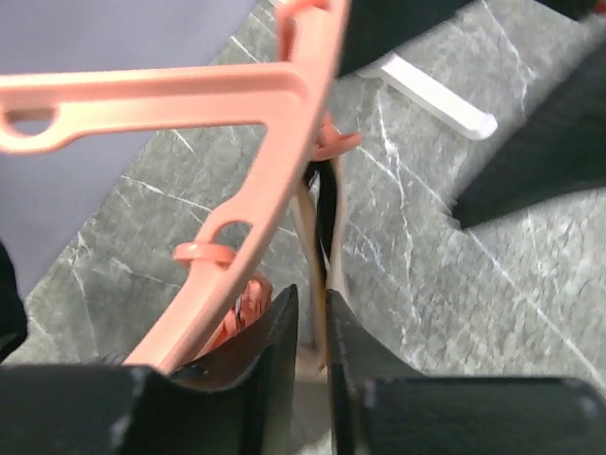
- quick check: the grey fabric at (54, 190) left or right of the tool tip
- Left.
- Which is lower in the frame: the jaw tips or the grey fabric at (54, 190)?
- The jaw tips.
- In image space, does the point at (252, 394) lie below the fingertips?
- Yes.
